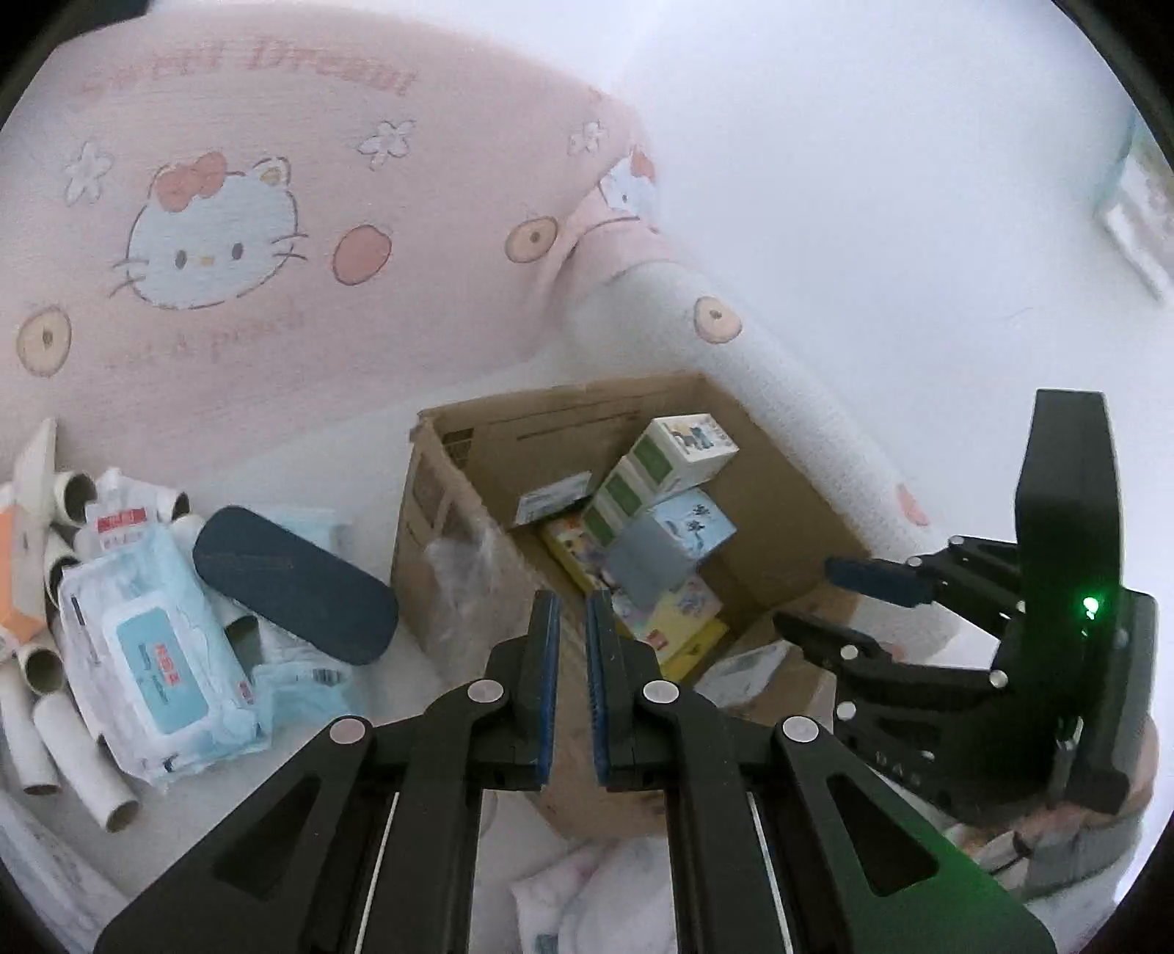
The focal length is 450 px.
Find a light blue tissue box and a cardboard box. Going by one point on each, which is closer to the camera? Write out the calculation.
Light blue tissue box: pixel (674, 534), depth ≈ 36.1 cm
Cardboard box: pixel (467, 574), depth ≈ 22.0 cm
Compare the depths: 22.0 < 36.1
Answer: cardboard box
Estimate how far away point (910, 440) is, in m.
0.442
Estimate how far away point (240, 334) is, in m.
0.328
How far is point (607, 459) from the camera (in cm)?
39.8
